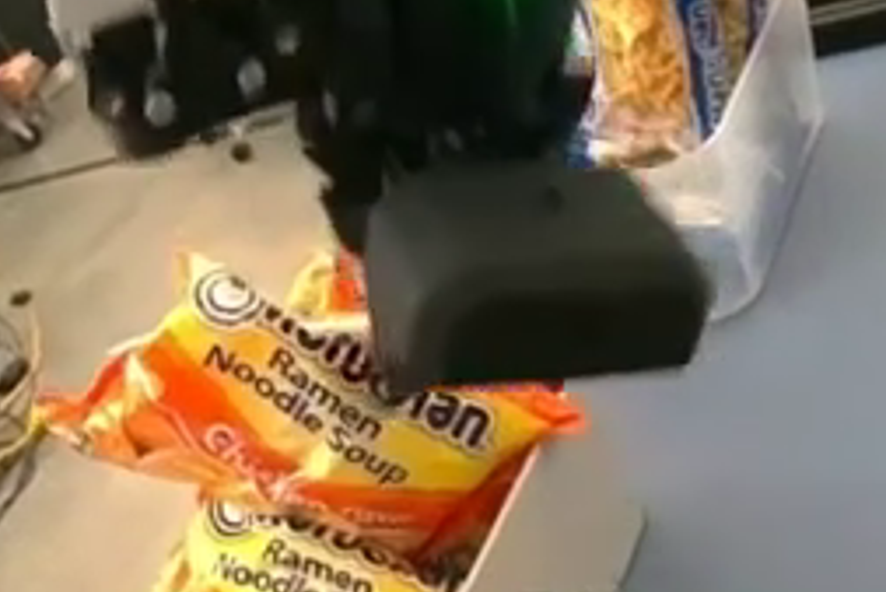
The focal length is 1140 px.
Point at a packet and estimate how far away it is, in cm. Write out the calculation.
Location: (236, 404)
Edges: (276, 511), (346, 316)
Apparent span = sqrt((346 - 276)**2 + (511 - 316)**2) = 207 px
True span ~ 6.2 cm
Distance from the camera = focal length * true span / apparent span = 1140 * 6.2 / 207 = 34.1 cm
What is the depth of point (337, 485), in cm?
33.5
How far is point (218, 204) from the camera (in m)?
3.449
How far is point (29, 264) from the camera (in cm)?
376.1
